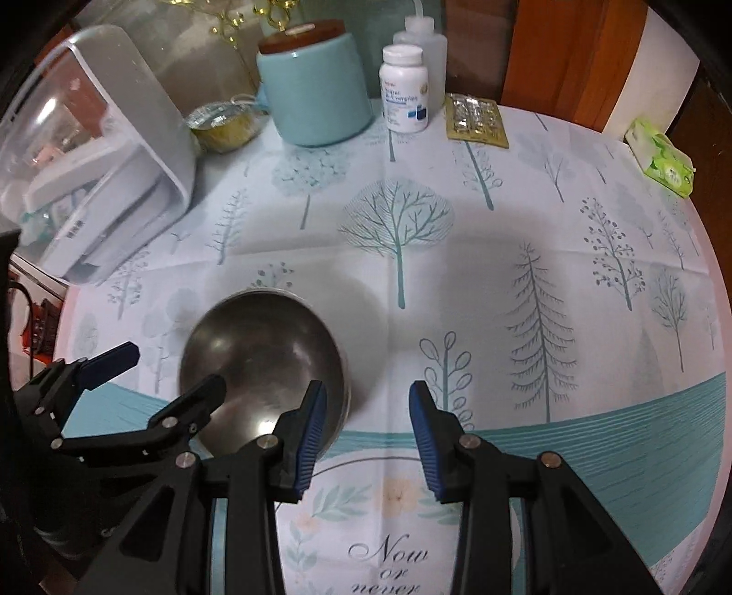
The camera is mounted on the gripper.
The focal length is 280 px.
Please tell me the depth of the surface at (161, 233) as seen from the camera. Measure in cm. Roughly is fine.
26 centimetres
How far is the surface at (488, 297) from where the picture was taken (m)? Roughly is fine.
0.20 metres
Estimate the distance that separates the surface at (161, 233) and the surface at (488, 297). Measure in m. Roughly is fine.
0.36 metres
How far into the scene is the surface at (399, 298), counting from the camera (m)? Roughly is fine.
0.21 metres
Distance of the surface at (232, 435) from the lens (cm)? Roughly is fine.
15 centimetres
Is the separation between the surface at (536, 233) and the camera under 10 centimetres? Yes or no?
no
